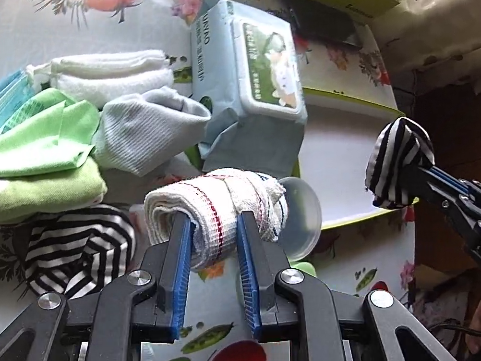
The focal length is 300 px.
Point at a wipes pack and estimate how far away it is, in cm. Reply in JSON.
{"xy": [243, 53], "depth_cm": 24.1}
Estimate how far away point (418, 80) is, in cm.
84.4
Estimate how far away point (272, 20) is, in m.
0.279
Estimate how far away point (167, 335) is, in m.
0.063
